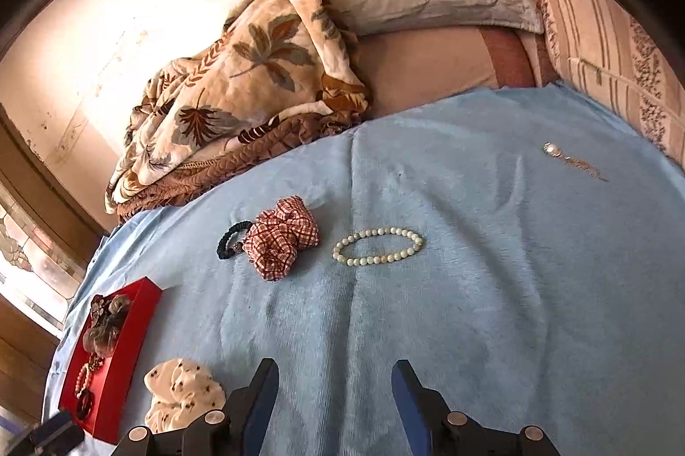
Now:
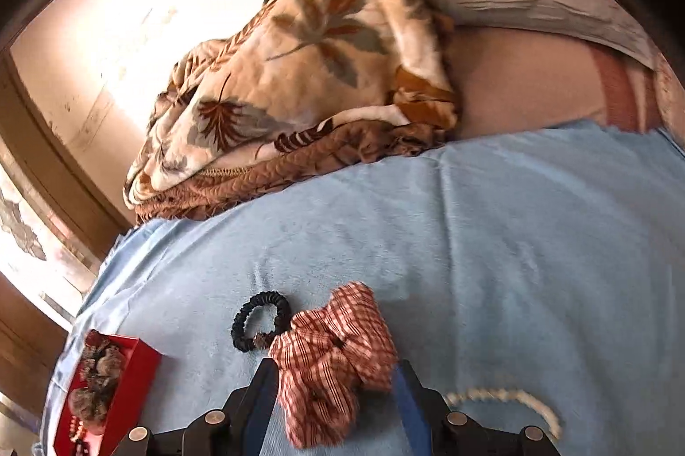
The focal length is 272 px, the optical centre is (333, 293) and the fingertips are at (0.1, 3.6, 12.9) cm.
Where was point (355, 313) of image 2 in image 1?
[292, 207]
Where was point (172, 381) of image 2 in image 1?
[172, 302]
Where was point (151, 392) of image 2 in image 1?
[154, 317]
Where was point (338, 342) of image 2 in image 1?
[282, 221]
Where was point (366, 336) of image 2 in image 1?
[297, 214]
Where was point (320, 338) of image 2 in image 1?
[272, 221]
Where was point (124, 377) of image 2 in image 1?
[133, 305]
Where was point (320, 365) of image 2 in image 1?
[273, 231]
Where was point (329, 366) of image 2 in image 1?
[278, 231]
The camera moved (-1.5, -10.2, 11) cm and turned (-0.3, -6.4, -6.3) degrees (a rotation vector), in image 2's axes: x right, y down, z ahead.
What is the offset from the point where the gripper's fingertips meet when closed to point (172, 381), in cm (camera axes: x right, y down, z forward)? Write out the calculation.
Match in image 1: (172, 302)
Lens distortion: too large to triangulate
Estimated depth ≈ 22.7 cm
Right of the camera ≈ -16.1 cm
Down from the camera ≈ 8.8 cm
From the fingertips = (right, down, depth) − fingertips = (-16.1, 8.8, 22.7) − (0.1, 3.6, 12.9) = (-16.2, 5.2, 9.8) cm
Between the fingers? no
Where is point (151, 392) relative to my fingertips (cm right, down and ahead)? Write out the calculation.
Match in image 1: (154, 317)
Lens distortion: too large to triangulate
Estimated depth ≈ 23.1 cm
Right of the camera ≈ -19.7 cm
Down from the camera ≈ 10.7 cm
From the fingertips = (right, down, depth) − fingertips = (-19.7, 10.7, 23.1) − (0.1, 3.6, 12.9) = (-19.8, 7.1, 10.2) cm
Between the fingers? no
